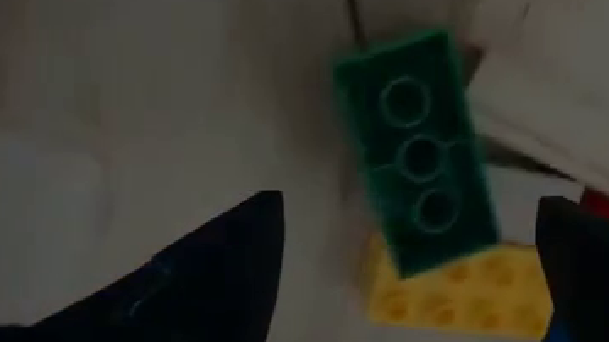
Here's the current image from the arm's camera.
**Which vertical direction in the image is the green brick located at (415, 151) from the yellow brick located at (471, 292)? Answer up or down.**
up

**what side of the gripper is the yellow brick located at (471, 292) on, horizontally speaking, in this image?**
right

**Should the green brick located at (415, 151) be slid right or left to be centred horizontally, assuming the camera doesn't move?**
left

